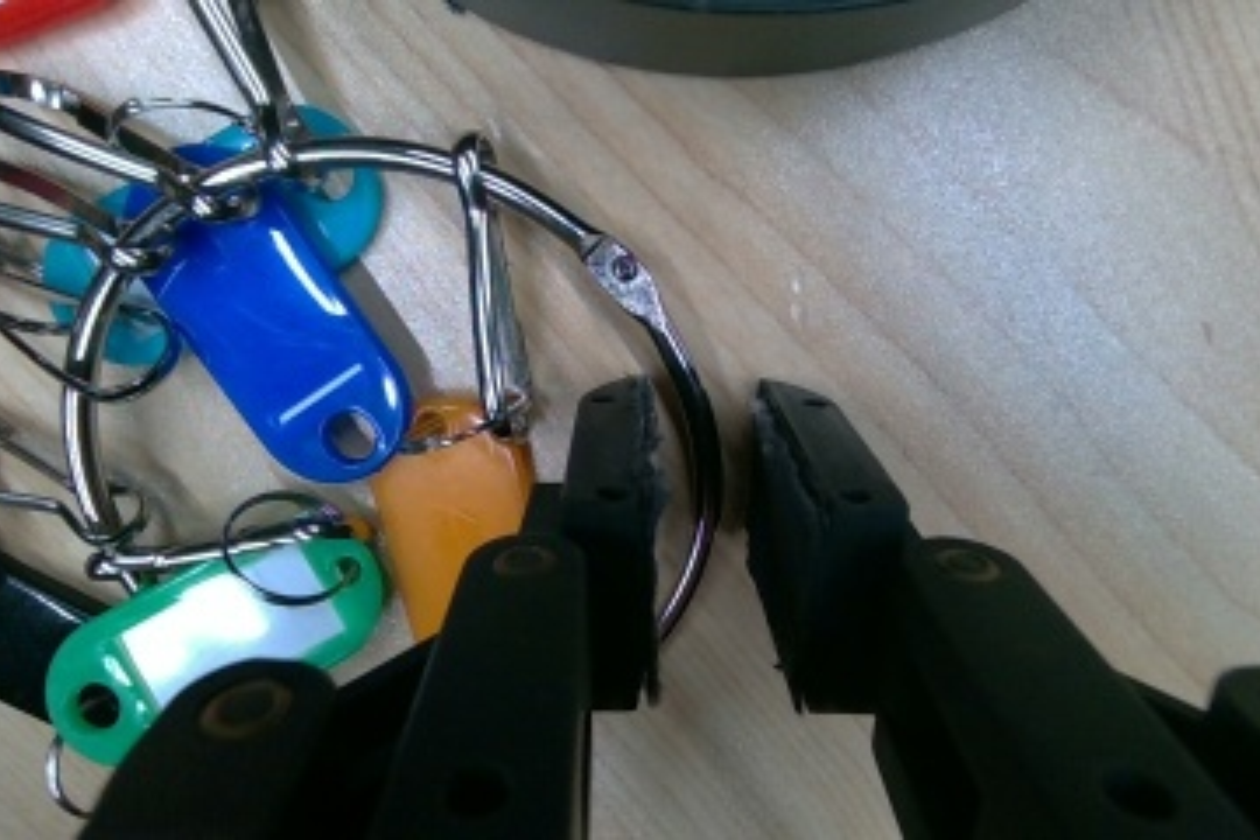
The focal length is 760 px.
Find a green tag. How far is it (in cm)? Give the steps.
Location: (194, 624)
Opposite edges: (49, 713), (377, 563)
Apparent size = √((377 - 49)² + (713 - 563)²) = 361 px
Actual size ≈ 5.2 cm
Depth = focal length · actual size / apparent size = 760 · 5.2 / 361 = 10.9 cm
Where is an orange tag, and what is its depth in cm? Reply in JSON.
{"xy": [453, 491], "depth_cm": 10.5}
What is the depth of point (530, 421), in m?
0.107
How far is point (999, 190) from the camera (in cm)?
10.0
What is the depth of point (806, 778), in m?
0.120
